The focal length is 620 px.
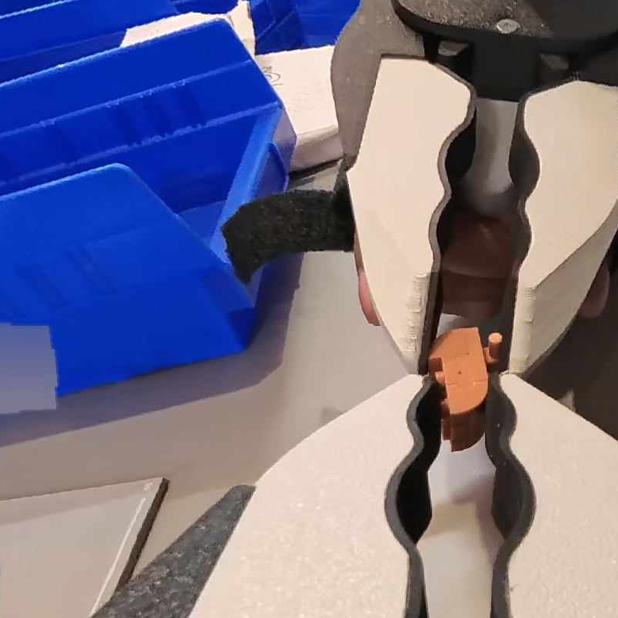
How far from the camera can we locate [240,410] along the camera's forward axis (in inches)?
11.69

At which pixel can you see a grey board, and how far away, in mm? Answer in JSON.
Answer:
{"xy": [44, 536], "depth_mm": 274}

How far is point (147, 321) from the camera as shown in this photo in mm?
323

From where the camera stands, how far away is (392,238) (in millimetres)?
151

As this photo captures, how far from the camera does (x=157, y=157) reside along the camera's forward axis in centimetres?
48.8

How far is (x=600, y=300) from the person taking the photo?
0.654 ft

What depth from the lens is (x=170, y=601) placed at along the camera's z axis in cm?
7.6

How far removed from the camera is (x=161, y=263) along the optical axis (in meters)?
0.299

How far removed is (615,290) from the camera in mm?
265
